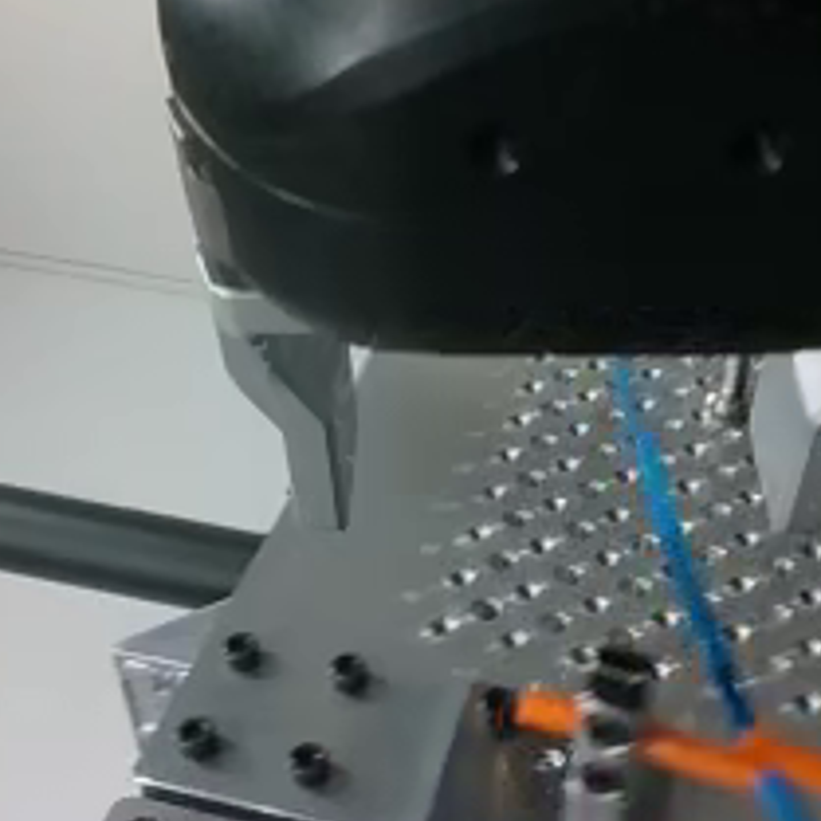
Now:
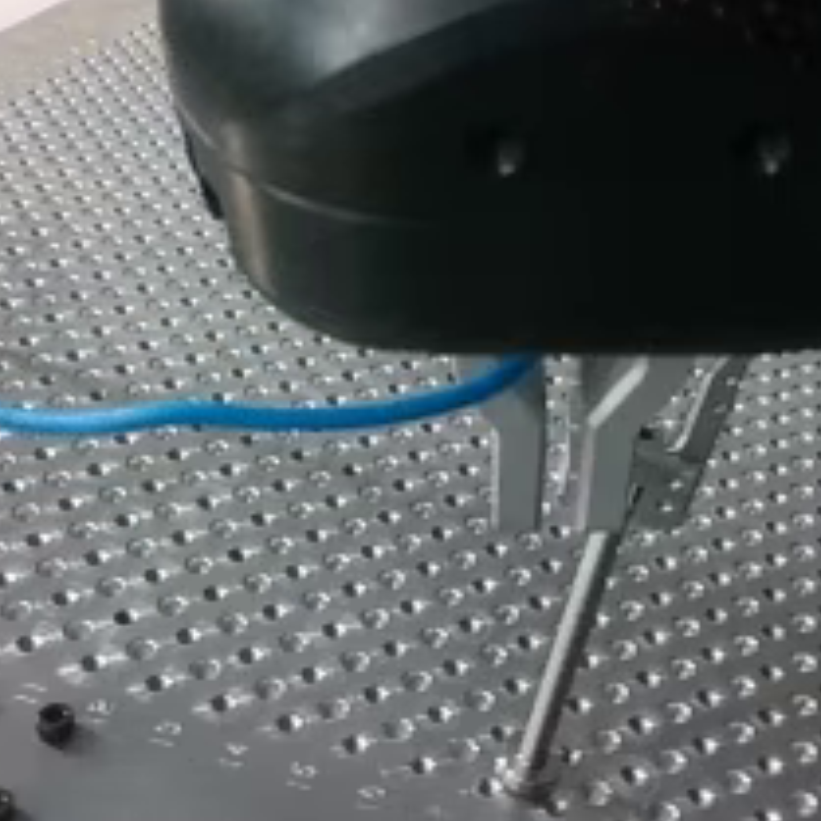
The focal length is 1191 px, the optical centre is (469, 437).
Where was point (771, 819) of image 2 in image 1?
out of view
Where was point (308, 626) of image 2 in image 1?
out of view
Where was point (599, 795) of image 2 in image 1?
out of view
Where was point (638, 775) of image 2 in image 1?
out of view
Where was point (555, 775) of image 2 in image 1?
out of view
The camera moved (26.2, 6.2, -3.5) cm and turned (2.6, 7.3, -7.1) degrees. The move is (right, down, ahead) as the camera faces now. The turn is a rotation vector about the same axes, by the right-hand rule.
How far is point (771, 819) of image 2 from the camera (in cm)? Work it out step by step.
In image 1: out of view, so can't triangulate
Depth by eye ≈ 35.5 cm
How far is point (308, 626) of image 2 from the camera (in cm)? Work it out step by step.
In image 1: out of view, so can't triangulate
Depth by eye ≈ 37.8 cm
